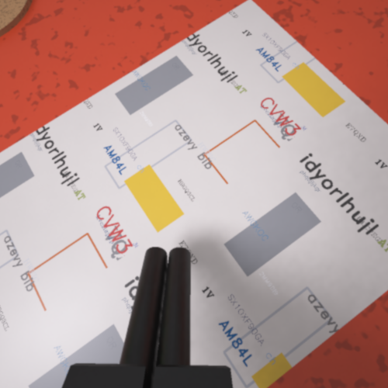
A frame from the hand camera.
### Which is nearer to us in this shot, the surface at (x=250, y=224) or the surface at (x=345, y=90)?
surface at (x=250, y=224)

### What's the distance between the surface at (x=324, y=284) and the surface at (x=252, y=7), in inches? No need to be exact. Digits only.
8

### checking depth order, the surface at (x=324, y=284) or the surface at (x=252, y=7) nearer the camera?
surface at (x=324, y=284)

